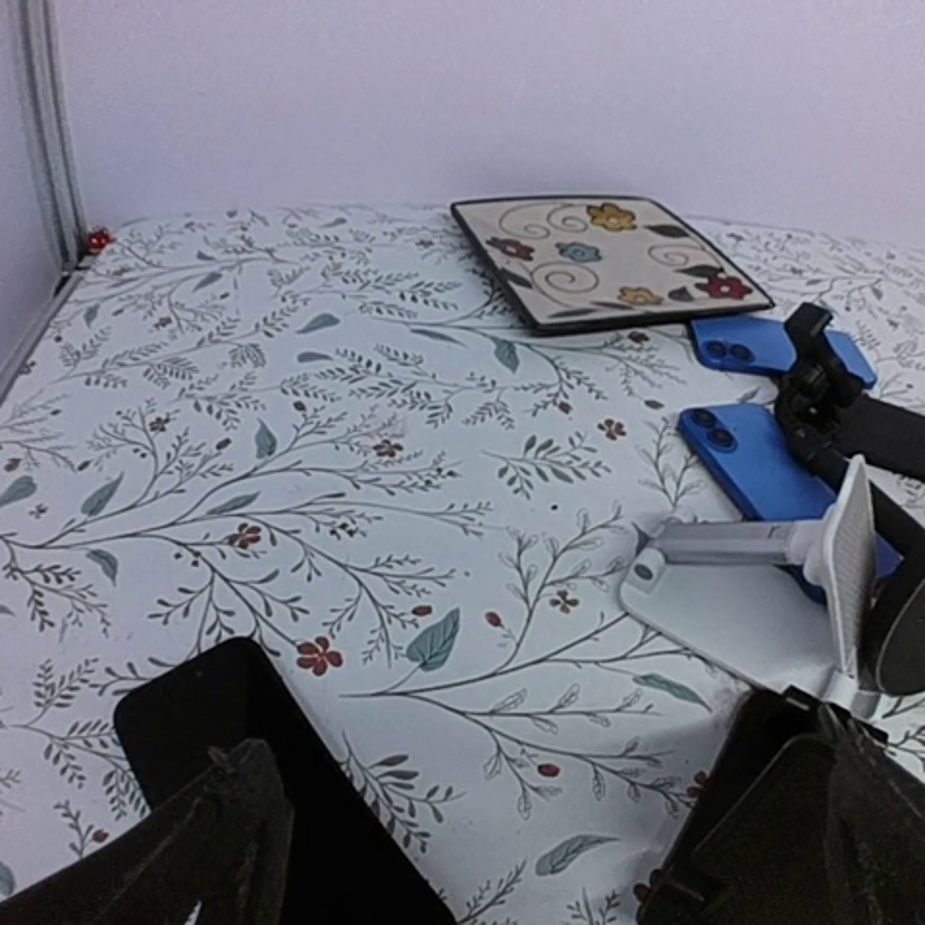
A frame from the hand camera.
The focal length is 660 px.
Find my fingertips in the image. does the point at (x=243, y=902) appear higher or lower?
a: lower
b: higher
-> a: lower
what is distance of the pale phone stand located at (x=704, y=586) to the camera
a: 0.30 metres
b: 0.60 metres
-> a: 0.30 metres
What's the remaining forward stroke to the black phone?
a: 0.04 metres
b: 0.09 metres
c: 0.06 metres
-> b: 0.09 metres
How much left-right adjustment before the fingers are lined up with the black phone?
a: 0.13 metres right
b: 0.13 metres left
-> b: 0.13 metres left
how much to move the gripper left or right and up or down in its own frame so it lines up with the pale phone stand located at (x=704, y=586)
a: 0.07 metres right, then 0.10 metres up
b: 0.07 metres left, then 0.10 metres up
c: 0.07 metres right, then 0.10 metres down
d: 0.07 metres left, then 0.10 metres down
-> c: 0.07 metres right, then 0.10 metres down
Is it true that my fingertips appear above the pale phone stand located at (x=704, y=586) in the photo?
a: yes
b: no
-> b: no
